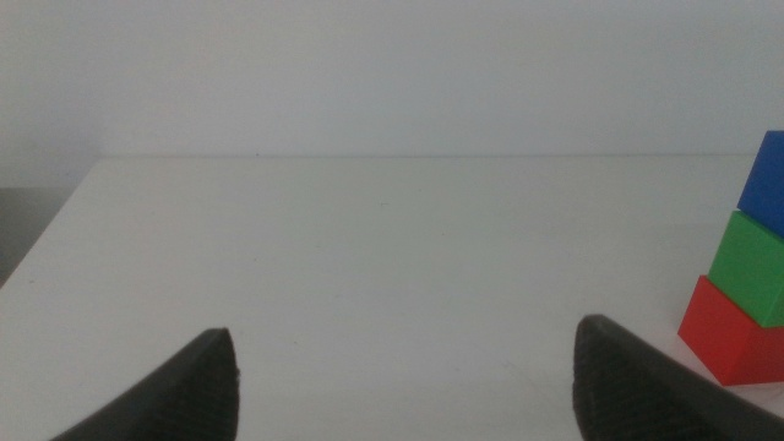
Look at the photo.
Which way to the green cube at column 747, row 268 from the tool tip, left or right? right
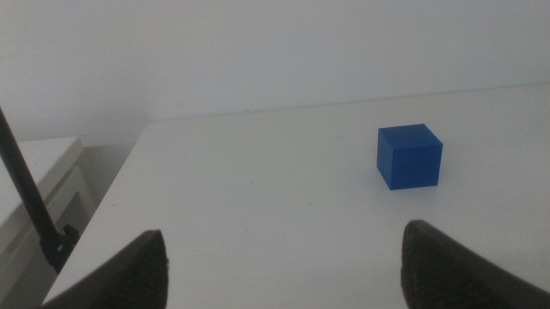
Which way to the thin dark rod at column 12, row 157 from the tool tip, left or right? left
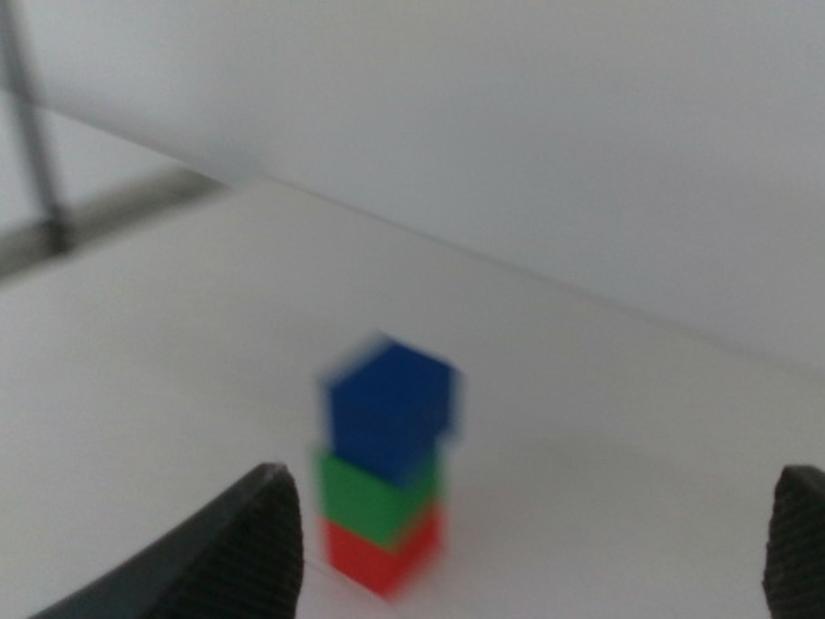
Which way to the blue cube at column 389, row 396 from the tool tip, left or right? left
